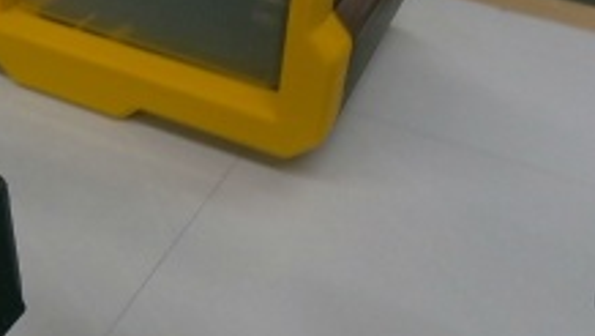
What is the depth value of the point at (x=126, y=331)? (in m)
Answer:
The camera is 0.15 m from the point at (x=126, y=331).
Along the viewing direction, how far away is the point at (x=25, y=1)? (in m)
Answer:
Its depth is about 0.22 m.
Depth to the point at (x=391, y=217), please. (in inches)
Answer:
8 in or so.
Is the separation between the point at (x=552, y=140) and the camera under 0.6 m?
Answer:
yes
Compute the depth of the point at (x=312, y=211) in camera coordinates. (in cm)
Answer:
The camera is 20 cm from the point at (x=312, y=211).
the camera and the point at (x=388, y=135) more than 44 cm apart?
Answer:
no
